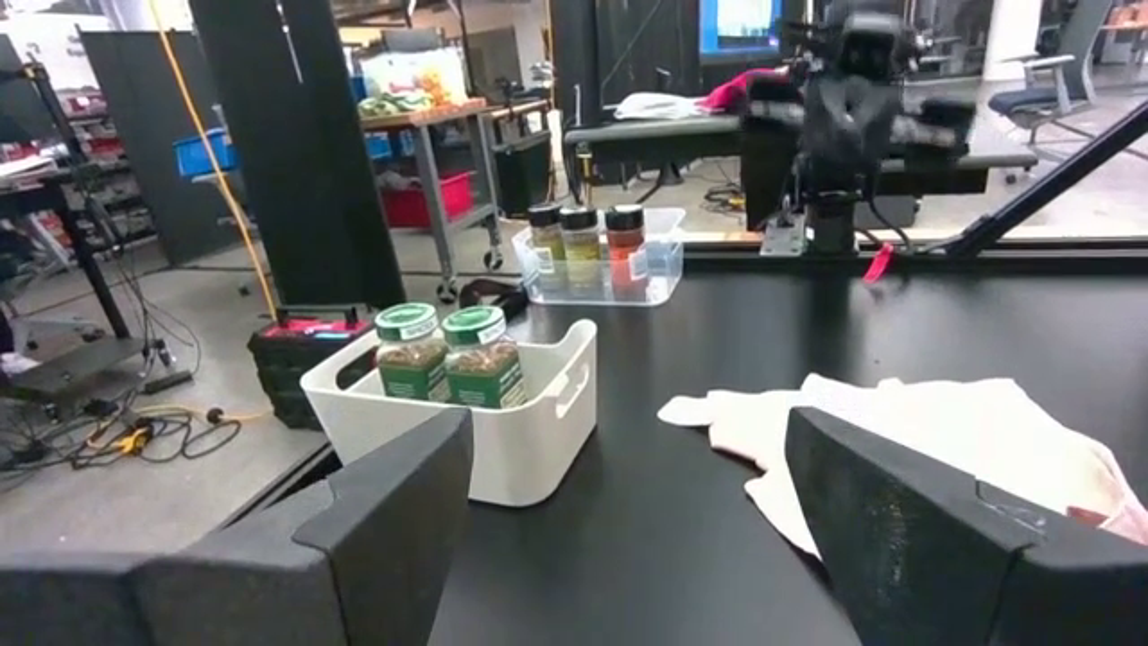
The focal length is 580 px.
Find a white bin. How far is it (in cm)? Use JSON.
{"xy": [531, 436], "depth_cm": 36.3}
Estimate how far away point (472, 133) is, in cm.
347.0
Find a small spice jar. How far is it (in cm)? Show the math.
Pixel: (623, 216)
Endpoints: (623, 205), (631, 285)
Apparent size = sqrt((631 - 623)^2 + (285 - 205)^2) = 80 px
Physical size: about 9.2 cm
Depth = focal length * physical size / apparent size = 580 * 9.2 / 80 = 66.7 cm
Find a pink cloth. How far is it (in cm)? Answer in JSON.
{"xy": [723, 99], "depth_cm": 109.2}
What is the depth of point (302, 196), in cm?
293.2
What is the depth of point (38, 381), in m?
2.668
